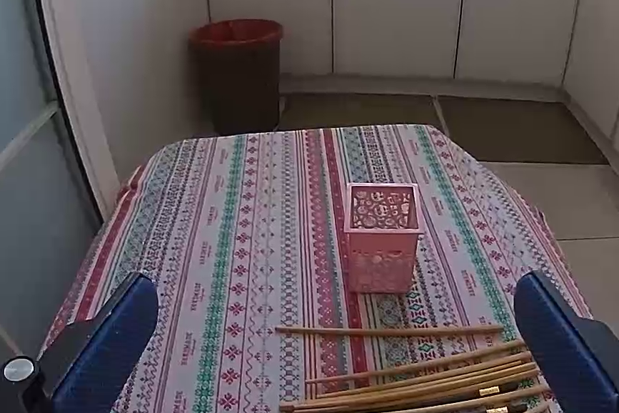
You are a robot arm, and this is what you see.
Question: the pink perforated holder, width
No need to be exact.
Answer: 7 centimeters

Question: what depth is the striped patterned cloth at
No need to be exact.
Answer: 57 centimeters

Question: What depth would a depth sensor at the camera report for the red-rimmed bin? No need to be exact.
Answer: 112 centimeters

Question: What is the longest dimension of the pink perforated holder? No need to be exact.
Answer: 12 centimeters

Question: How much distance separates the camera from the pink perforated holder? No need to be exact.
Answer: 49 centimeters

